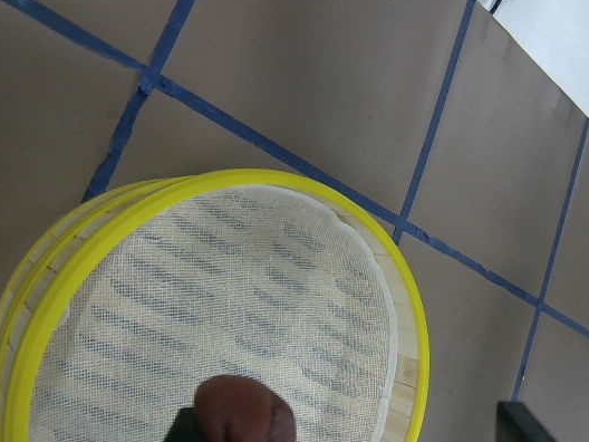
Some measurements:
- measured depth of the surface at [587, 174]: 0.621 meters
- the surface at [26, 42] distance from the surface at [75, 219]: 0.105 meters
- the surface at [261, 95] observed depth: 0.380 meters
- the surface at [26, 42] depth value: 0.299 meters
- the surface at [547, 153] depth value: 0.575 meters
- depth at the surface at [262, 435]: 0.136 meters
